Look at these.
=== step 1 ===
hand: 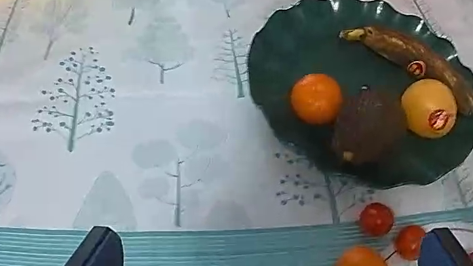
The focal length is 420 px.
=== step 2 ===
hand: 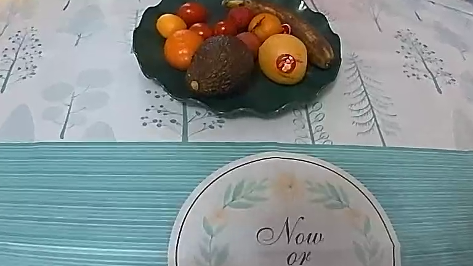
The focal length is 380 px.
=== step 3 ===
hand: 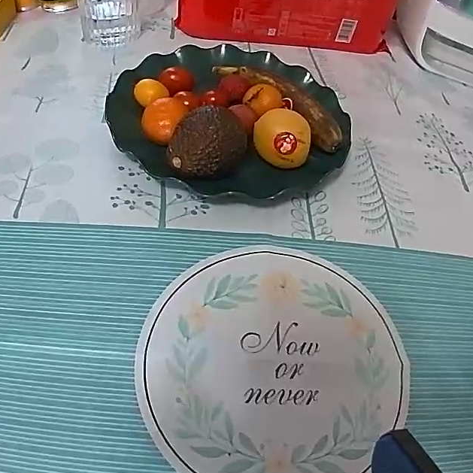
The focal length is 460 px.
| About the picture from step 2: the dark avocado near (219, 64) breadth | 2.6 inches |
